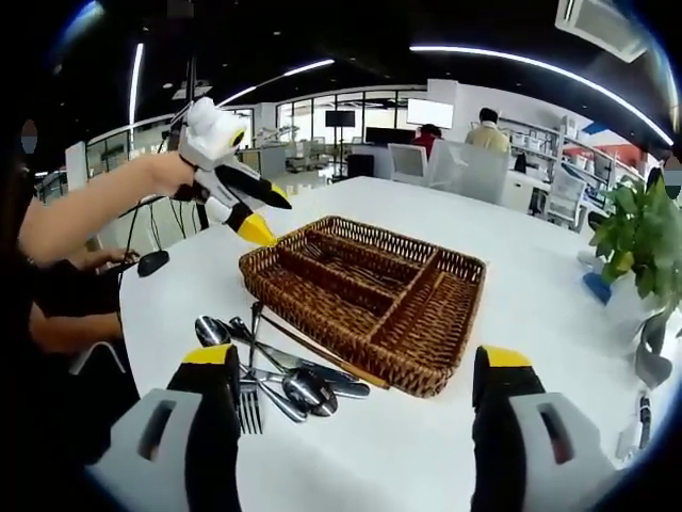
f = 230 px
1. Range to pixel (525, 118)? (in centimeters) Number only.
276.3
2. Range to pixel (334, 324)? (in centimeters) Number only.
23.2
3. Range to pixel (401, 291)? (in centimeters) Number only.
34.5
